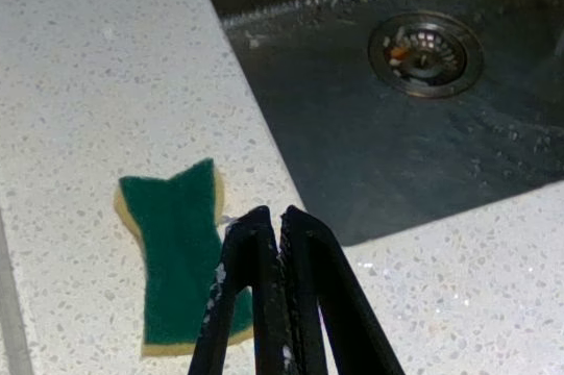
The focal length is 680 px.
How far away does the round drain sit from the point where this was shot, in inches?

28.0 inches

Does the round drain fit in 2 inches of space side to side?

no

i need the depth for the sponge
Give it in inches.

13.8 inches

